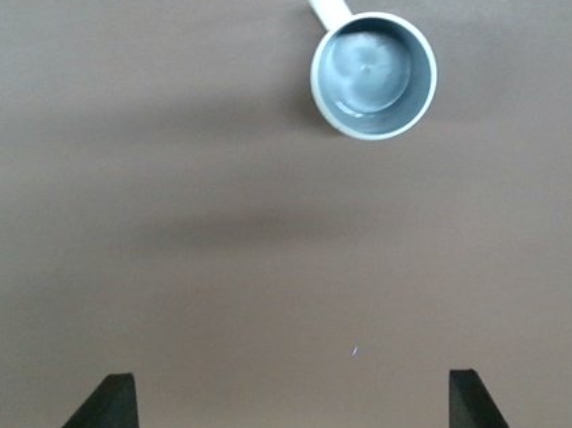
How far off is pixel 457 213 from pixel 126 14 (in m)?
0.324

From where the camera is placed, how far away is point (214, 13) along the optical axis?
42.4 centimetres

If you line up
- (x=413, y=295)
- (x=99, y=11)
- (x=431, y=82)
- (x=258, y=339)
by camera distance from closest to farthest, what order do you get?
1. (x=431, y=82)
2. (x=99, y=11)
3. (x=413, y=295)
4. (x=258, y=339)

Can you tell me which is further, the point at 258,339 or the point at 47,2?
the point at 258,339

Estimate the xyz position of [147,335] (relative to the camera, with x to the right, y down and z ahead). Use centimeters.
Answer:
(-13.3, 11.7, 53.3)

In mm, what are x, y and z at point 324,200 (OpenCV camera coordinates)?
(34, -12, 468)

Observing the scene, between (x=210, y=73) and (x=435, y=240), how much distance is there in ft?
0.798

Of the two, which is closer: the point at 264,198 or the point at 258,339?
the point at 264,198

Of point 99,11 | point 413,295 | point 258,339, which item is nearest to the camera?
point 99,11

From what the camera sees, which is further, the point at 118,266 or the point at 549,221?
the point at 118,266

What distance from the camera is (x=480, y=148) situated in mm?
437

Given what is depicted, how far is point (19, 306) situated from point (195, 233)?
193 mm

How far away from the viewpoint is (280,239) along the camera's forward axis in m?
0.485

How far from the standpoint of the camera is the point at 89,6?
1.420 ft

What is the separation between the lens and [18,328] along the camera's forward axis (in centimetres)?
54.5

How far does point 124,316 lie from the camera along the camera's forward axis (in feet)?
1.732

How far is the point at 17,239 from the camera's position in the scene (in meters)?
0.511

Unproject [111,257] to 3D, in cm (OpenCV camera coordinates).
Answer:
(-16.0, 3.9, 50.7)

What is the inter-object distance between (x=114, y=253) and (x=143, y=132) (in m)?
0.119

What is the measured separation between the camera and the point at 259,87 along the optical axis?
440 millimetres

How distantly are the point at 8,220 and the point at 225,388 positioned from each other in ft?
0.851

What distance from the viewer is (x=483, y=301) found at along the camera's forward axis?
1.588 feet

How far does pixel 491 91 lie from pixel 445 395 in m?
0.299
